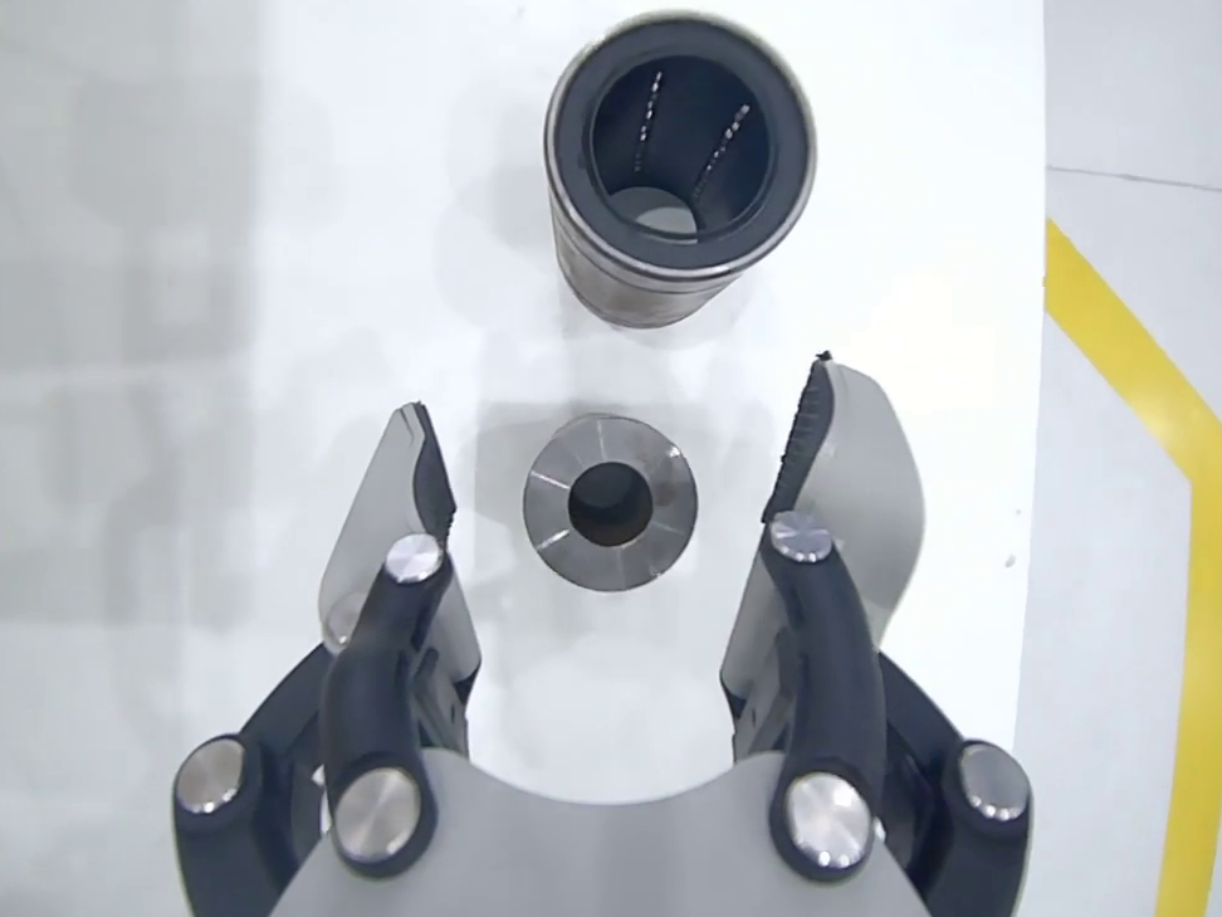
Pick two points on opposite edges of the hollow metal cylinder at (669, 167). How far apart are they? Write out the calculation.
True span ≈ 5.1 cm
Edges: (549, 182), (813, 151)
Span in the image = √((813 − 549)² + (182 − 151)²) = 266 px
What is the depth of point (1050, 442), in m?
0.801
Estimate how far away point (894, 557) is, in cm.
9.5
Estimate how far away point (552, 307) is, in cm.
18.1
